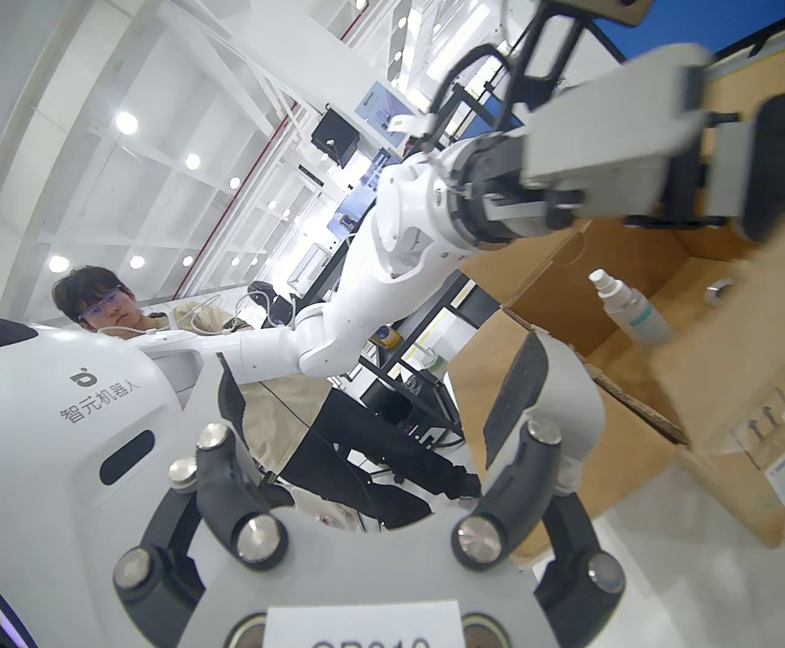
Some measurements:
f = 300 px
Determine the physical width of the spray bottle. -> 0.043 m
